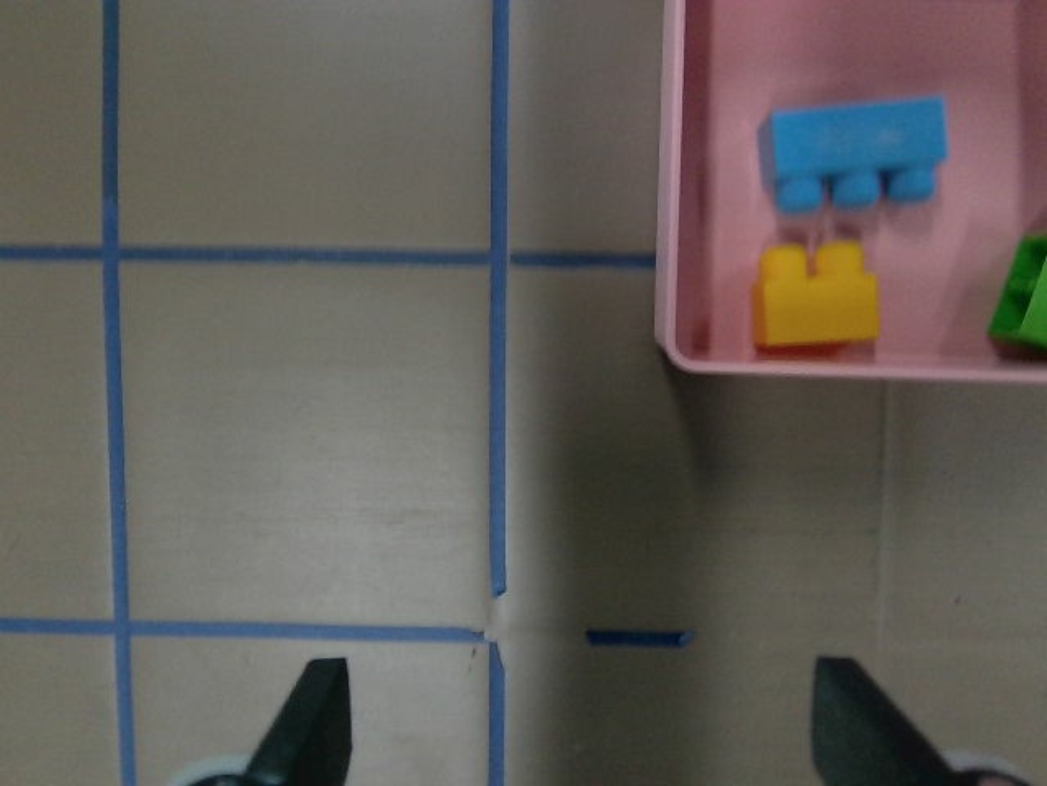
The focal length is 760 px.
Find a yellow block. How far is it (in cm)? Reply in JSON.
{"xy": [830, 307], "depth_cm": 43.4}
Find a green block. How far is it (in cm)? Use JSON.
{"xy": [1020, 320], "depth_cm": 44.8}
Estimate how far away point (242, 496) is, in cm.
48.0
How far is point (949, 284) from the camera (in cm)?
45.7
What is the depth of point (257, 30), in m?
0.458
